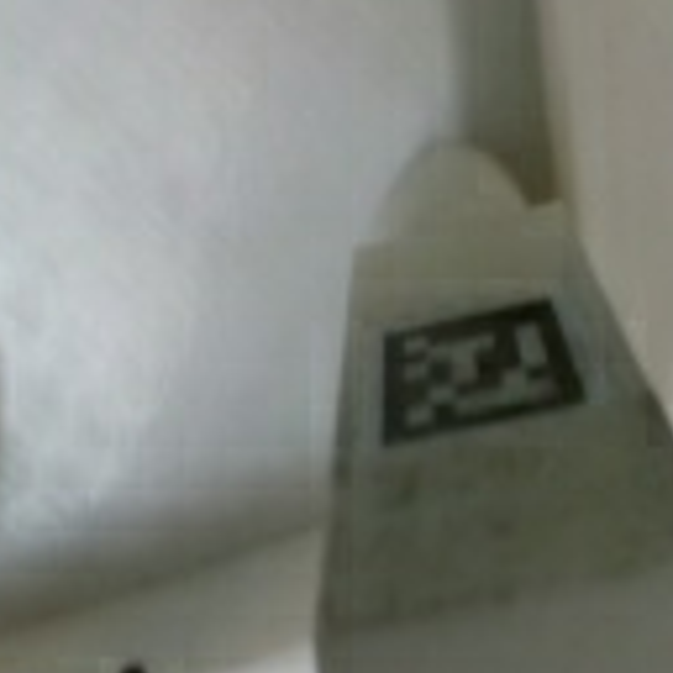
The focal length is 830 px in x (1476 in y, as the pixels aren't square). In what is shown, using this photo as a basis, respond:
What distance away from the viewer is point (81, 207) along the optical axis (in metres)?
0.15

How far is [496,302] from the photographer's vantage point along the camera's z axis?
9.8 centimetres

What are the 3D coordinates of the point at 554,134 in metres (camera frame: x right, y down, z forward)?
(0.035, -0.019, 0.131)

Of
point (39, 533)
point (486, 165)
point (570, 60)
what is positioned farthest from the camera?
point (39, 533)

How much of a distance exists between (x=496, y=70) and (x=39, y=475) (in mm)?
91

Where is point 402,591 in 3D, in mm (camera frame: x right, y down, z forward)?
(5, 11, 64)

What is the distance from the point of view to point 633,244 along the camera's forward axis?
0.12m

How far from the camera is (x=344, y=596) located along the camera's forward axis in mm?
65

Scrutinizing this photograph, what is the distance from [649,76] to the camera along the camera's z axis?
11.3cm

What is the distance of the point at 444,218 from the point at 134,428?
0.199ft

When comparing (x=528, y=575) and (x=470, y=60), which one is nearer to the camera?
(x=528, y=575)

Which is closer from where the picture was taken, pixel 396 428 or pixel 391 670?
pixel 391 670

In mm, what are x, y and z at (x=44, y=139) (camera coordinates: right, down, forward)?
(-48, -19, 147)

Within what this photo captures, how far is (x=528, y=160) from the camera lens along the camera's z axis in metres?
0.14

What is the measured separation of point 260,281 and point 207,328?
0.01 metres

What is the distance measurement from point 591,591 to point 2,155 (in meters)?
0.12

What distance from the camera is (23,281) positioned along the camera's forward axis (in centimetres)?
15.1

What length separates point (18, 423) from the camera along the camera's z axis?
0.16m

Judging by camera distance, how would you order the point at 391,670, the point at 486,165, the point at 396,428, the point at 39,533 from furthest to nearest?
the point at 39,533, the point at 486,165, the point at 396,428, the point at 391,670

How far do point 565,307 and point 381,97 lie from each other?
5.6 cm

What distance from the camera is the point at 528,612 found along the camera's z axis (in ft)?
0.20

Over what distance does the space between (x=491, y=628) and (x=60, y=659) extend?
11.2 cm

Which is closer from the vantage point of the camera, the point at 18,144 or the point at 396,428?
the point at 396,428
